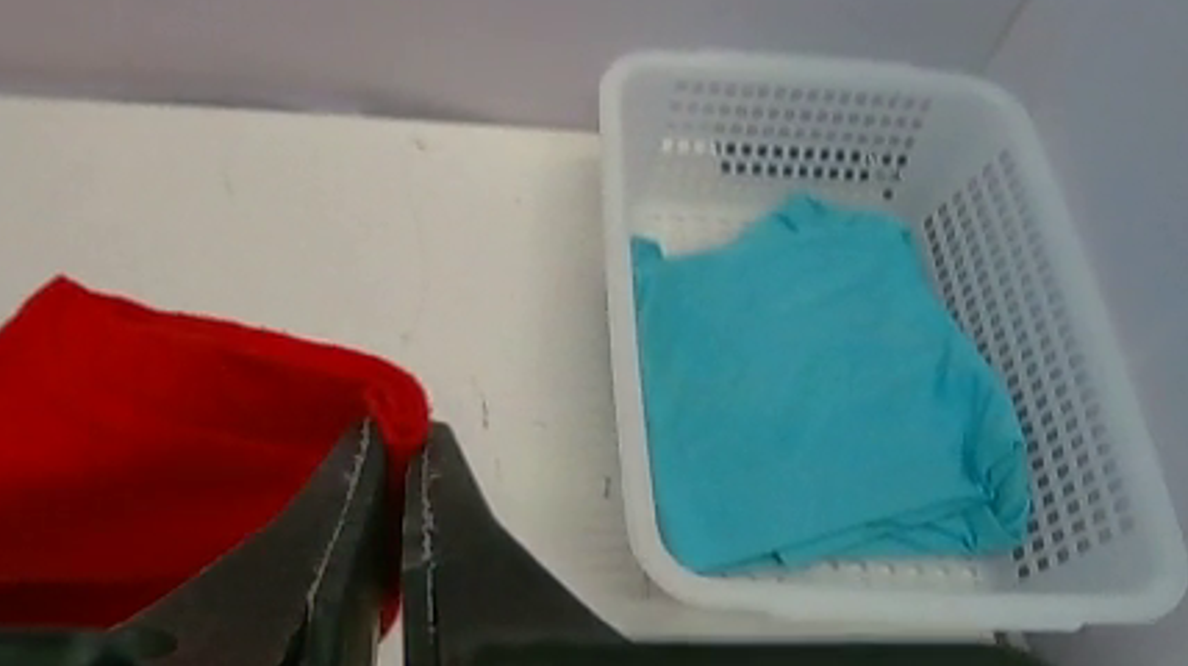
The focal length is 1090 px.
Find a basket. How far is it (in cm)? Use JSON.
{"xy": [711, 131], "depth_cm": 71.1}
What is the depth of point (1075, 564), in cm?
55.2
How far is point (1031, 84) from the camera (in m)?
0.662
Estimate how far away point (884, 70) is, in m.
0.681
